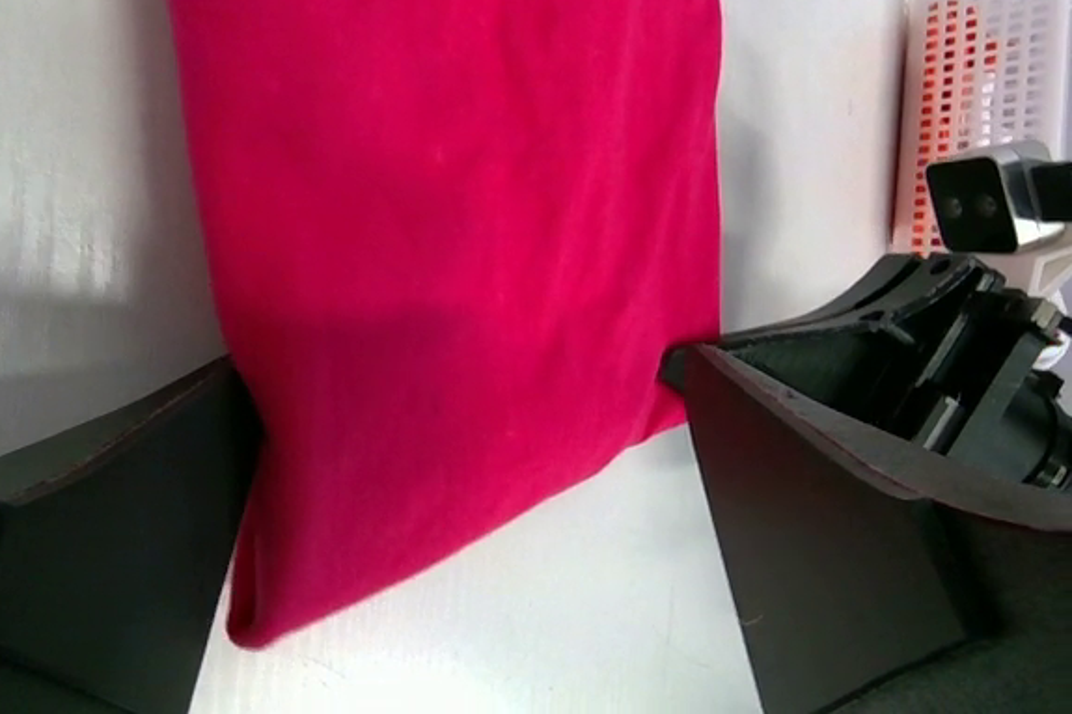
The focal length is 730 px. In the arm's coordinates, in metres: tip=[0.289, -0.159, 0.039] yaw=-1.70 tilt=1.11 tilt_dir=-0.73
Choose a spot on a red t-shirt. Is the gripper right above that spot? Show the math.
Red t-shirt: at (448, 23)
Going straight down, the gripper lands at: (407, 352)
Error right in the picture ≈ 0.016 m
Error up in the picture ≈ 0.076 m
Picture right, in the arm's axes = (cos(yaw), sin(yaw)) = (cos(-1.70), sin(-1.70)) = (-0.129, -0.992)
Picture up, in the arm's axes = (-sin(yaw), cos(yaw)) = (0.992, -0.129)
Move = error right × picture right + error up × picture up = 0.016 × (-0.129, -0.992) + 0.076 × (0.992, -0.129) = (0.073, -0.026) m
New position = tip + move = (0.289, -0.159) + (0.073, -0.026) = (0.362, -0.185) m
Distance to move = √(0.073² + (-0.026)²) = 0.077 m
Lined up (within 0.02 m)? 0.077 ≥ 0.02, so no
